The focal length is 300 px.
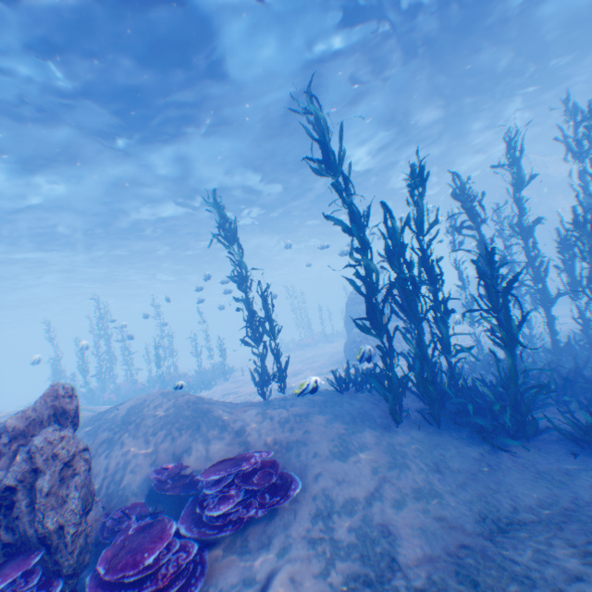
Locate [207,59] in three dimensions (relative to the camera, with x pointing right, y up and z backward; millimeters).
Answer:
(-3085, 8253, -10336)

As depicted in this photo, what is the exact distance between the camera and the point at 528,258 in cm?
887

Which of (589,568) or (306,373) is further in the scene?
(306,373)

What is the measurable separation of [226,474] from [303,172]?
18.9 meters

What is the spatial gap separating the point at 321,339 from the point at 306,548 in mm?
30898

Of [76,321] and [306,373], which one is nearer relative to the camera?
[306,373]

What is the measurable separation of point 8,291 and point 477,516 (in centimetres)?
4475

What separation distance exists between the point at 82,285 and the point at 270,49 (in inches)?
1460

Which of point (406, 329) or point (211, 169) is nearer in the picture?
point (406, 329)

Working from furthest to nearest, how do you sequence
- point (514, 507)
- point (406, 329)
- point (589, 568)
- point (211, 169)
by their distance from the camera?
point (211, 169), point (406, 329), point (514, 507), point (589, 568)

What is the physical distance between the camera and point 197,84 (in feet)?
36.9

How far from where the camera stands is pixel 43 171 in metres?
14.3

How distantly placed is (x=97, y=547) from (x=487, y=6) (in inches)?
728

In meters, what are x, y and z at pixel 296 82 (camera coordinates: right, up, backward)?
(0.02, 8.76, -12.16)

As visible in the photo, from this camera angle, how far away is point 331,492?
4.88 metres

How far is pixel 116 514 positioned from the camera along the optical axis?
498cm

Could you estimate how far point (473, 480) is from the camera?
15.4 ft

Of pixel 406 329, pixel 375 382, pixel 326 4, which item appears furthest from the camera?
pixel 326 4

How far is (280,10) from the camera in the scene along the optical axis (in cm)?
922

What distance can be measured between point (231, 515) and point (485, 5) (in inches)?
661

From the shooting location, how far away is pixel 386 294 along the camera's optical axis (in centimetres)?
672

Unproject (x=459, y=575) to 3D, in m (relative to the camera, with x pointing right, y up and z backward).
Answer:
(1.76, -3.02, -3.19)

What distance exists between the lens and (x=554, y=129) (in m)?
21.2
